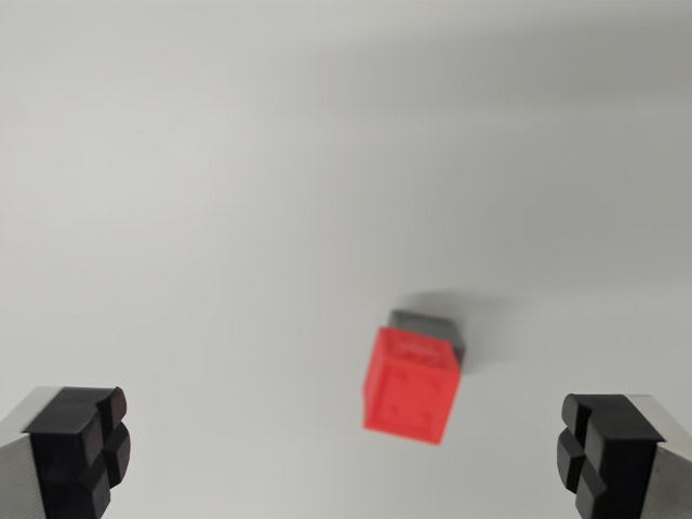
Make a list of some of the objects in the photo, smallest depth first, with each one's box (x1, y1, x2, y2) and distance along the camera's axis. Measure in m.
- red block: [363, 328, 461, 444]; 0.363 m
- gray block: [388, 310, 466, 367]; 0.449 m

